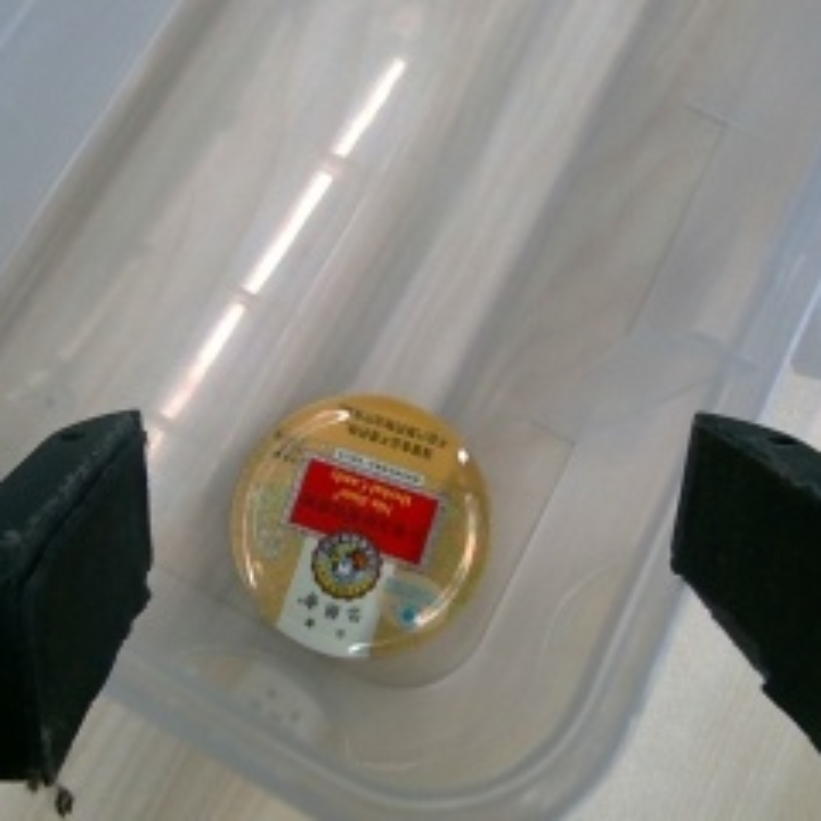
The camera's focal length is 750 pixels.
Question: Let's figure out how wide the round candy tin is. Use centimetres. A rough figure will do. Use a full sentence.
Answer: The breadth of the round candy tin is about 7 centimetres.

